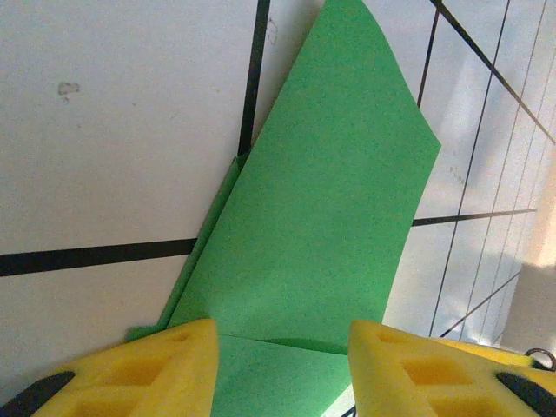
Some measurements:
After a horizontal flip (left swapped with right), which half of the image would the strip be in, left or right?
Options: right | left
right
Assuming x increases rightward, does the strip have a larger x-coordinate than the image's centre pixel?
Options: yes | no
no
